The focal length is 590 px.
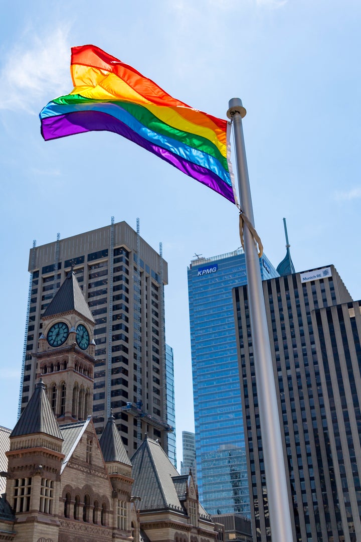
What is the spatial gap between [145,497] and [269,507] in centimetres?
6170

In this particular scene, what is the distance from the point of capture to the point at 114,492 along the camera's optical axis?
194 ft

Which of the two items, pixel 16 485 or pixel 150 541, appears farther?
pixel 150 541

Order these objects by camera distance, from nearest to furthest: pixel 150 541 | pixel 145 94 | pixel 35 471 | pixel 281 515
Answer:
pixel 281 515, pixel 145 94, pixel 35 471, pixel 150 541

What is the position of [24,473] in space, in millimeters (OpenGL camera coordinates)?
(-12971, -16803, -48625)

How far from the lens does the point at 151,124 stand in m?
24.5

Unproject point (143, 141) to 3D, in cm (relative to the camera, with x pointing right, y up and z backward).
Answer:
(-157, 553, -2500)

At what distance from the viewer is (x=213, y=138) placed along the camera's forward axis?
2262cm

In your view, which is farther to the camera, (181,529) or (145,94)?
(181,529)

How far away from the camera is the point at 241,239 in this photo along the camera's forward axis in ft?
64.4

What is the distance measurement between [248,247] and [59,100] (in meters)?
12.8

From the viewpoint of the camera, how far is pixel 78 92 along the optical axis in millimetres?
26328

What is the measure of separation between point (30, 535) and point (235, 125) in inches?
1524

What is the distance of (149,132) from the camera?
975 inches

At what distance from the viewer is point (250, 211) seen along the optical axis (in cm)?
1931

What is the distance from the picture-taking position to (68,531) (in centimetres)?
5062

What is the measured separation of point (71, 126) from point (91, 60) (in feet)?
9.87

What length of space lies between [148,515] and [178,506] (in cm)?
512

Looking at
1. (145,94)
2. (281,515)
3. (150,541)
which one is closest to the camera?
(281,515)

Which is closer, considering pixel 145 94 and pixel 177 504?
pixel 145 94

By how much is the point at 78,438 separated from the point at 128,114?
3842 centimetres

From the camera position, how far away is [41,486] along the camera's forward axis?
4834 centimetres

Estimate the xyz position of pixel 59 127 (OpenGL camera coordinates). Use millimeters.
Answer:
(-5458, 6479, -26500)
